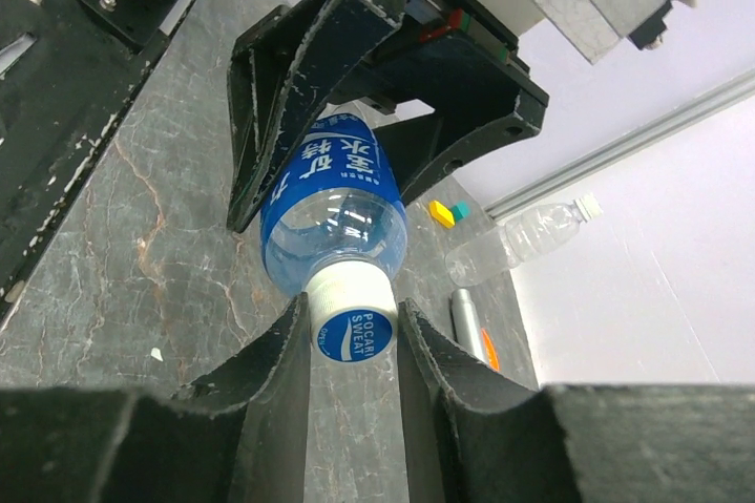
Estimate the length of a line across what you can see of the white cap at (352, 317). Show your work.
Physical size: about 3.2 cm
Edges: (345, 262), (359, 360)
Apparent size = sqrt((359 - 345)^2 + (360 - 262)^2) = 99 px
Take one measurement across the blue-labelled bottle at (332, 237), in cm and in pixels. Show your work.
Physical size: about 5.6 cm
Edges: (261, 237), (406, 237)
Apparent size = 406 - 261 = 145 px
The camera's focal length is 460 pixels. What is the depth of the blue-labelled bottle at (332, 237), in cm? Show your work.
Distance = focal length * physical size / apparent size = 460 * 5.6 / 145 = 17.8 cm
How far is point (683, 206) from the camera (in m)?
0.76
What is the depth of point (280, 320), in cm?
11.8
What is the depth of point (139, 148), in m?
0.32
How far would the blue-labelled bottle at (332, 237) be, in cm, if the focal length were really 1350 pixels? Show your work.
Distance = focal length * physical size / apparent size = 1350 * 5.6 / 145 = 52.1 cm
